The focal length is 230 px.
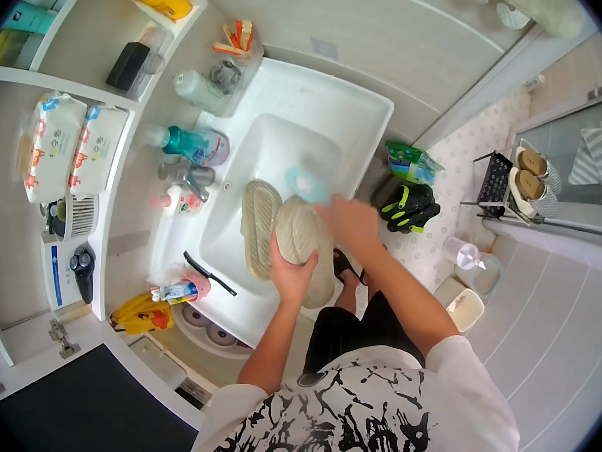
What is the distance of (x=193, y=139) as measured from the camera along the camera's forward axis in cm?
49.8

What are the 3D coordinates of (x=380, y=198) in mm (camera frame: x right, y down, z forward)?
(402, -137, 1130)

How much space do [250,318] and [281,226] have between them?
346 millimetres

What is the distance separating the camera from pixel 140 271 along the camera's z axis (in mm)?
640

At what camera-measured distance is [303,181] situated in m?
0.47

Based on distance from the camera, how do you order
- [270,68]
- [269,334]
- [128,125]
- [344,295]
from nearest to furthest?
[128,125] < [269,334] < [270,68] < [344,295]

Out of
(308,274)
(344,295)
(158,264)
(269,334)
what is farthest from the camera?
(344,295)

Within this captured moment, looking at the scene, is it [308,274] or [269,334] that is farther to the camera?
[308,274]

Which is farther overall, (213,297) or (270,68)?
(213,297)

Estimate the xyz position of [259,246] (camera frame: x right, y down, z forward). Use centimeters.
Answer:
(-11.9, 5.9, 67.0)

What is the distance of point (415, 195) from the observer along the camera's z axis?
0.96 metres

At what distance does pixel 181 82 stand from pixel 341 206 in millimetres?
407

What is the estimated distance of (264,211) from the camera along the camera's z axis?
70.0 centimetres

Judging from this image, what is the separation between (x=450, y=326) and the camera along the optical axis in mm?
325

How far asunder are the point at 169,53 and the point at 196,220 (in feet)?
1.65

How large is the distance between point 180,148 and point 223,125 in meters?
0.18

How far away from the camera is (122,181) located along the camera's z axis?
41.5cm

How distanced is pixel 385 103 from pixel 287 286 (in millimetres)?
491

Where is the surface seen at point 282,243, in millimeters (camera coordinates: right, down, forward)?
(-40, 37, 493)

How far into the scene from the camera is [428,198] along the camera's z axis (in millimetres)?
947

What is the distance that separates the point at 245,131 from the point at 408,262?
122.4cm

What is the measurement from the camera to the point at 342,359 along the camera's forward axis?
0.53m

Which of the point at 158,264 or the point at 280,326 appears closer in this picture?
the point at 280,326
